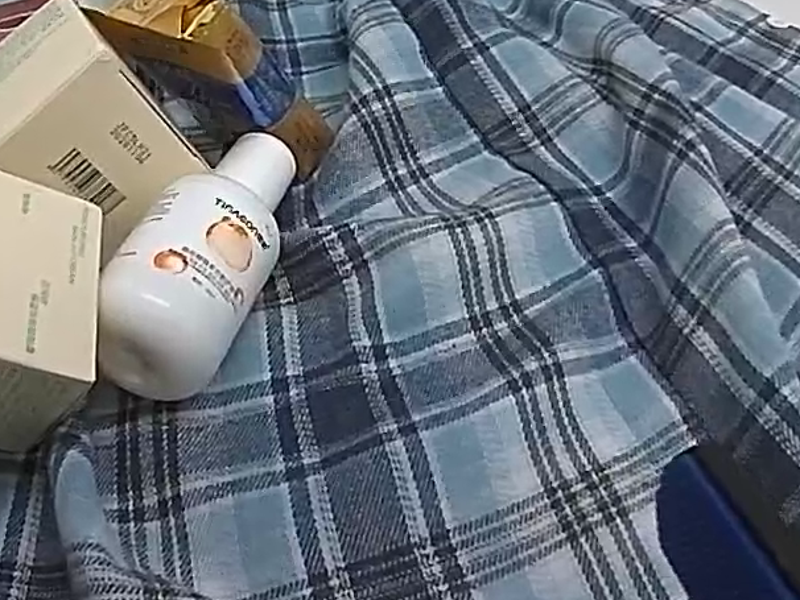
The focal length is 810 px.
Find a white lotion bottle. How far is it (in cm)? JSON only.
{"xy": [201, 256], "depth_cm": 20.4}
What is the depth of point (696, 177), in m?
0.220
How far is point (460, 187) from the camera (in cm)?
26.8
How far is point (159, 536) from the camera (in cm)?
18.0
